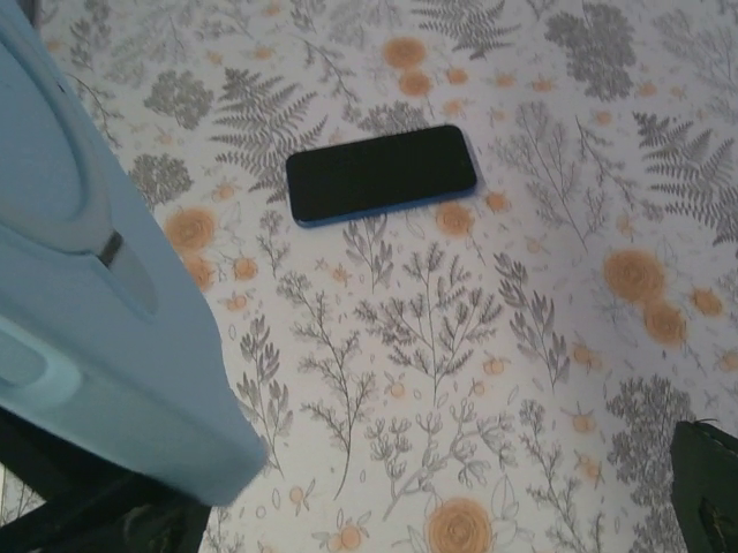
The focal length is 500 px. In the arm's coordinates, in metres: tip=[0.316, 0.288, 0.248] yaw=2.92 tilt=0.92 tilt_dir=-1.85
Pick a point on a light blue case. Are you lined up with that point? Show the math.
Light blue case: at (83, 340)
Spot straight below the gripper: (418, 508)
Offset right in the image ≈ -0.051 m
Offset up in the image ≈ 0.009 m
Image right, in the arm's axes = (cos(yaw), sin(yaw)) = (cos(2.92), sin(2.92)) = (-0.976, 0.220)
Image up, in the arm's axes = (-sin(yaw), cos(yaw)) = (-0.220, -0.976)
Move = offset right × image right + offset up × image up = -0.051 × (-0.976, 0.220) + 0.009 × (-0.220, -0.976) = (0.048, -0.020) m
Target = tip + move = (0.316, 0.288) + (0.048, -0.020) = (0.364, 0.268) m
Length of the move = √(0.048² + (-0.020)²) = 0.052 m
Lined up (within 0.02 m)? 0.052 ≥ 0.02, so no
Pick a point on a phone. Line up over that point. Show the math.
Phone: at (399, 172)
Spot straight below the gripper: (418, 508)
Offset right in the image ≈ -0.021 m
Offset up in the image ≈ 0.243 m
Image right, in the arm's axes = (cos(yaw), sin(yaw)) = (cos(2.92), sin(2.92)) = (-0.976, 0.220)
Image up, in the arm's axes = (-sin(yaw), cos(yaw)) = (-0.220, -0.976)
Move = offset right × image right + offset up × image up = -0.021 × (-0.976, 0.220) + 0.243 × (-0.220, -0.976) = (-0.033, -0.242) m
Target = tip + move = (0.316, 0.288) + (-0.033, -0.242) = (0.283, 0.046) m
Length of the move = √((-0.033)² + (-0.242)²) = 0.244 m
Already lined up (within 0.02 m)? 0.244 ≥ 0.02, so no
